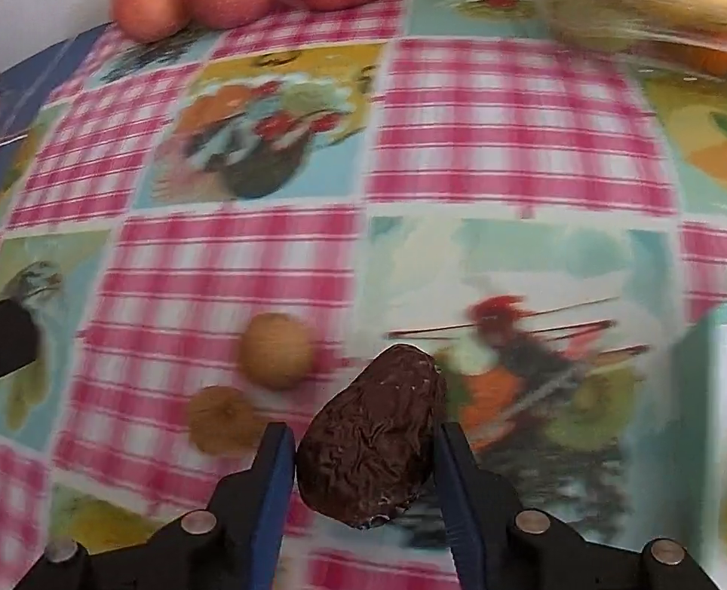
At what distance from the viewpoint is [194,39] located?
0.284m

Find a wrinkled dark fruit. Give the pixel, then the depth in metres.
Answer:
(371, 437), 0.112 metres

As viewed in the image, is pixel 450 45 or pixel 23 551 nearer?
pixel 23 551

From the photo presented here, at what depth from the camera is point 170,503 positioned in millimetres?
142

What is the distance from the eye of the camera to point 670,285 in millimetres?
138

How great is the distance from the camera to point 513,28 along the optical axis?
221 mm

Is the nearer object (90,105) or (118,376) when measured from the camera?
(118,376)

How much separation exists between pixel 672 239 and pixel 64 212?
29.6 cm

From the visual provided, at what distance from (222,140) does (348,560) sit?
0.190m

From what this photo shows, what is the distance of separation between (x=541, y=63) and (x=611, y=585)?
22.2 cm

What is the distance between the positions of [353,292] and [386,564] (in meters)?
0.091

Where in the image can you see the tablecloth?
[520, 154]

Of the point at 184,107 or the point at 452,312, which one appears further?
the point at 184,107

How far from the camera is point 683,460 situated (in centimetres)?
11.4

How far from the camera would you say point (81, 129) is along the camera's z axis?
0.256 m

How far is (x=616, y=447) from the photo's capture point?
0.123 m

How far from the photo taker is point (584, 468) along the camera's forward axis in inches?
4.84

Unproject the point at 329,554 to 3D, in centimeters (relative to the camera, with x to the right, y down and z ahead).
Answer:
(-1.0, 8.0, 12.7)

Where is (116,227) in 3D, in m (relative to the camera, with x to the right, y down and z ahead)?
(-0.122, -0.034, 0.205)
